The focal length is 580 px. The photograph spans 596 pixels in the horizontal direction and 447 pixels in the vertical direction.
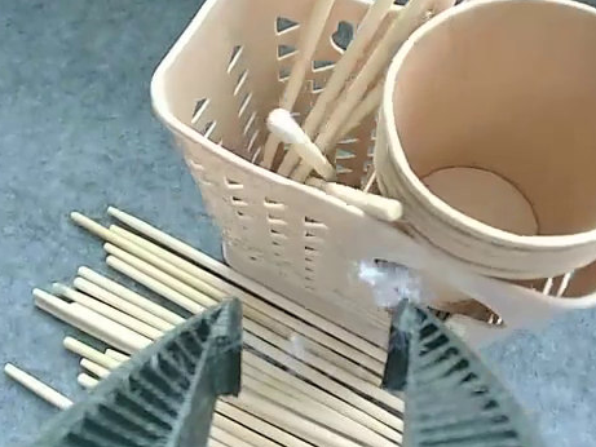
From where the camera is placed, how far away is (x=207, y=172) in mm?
197

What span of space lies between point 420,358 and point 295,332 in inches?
7.74

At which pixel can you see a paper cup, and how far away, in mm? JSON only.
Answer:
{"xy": [522, 142], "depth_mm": 208}

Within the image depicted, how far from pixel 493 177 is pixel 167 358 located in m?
0.162

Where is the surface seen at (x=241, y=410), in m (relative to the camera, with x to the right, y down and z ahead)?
(-0.028, 0.092, 0.290)

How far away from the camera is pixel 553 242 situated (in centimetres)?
13.9

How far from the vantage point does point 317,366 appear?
29.7 centimetres

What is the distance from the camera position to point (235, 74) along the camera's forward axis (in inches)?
8.93

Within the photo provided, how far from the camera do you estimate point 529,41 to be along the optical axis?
0.569 ft

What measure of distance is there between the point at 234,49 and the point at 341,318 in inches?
5.92

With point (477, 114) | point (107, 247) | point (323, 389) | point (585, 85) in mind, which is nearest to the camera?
point (585, 85)

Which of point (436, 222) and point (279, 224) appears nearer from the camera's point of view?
point (436, 222)

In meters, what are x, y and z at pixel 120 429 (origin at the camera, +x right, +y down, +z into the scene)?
(-0.027, 0.031, 0.089)

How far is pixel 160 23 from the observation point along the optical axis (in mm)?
380

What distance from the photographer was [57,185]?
0.338 m

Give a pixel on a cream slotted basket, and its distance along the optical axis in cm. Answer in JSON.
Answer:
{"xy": [239, 142], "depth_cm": 26.3}

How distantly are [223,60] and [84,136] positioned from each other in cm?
17.1

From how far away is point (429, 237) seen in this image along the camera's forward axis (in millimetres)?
159

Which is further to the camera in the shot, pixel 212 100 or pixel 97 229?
pixel 97 229
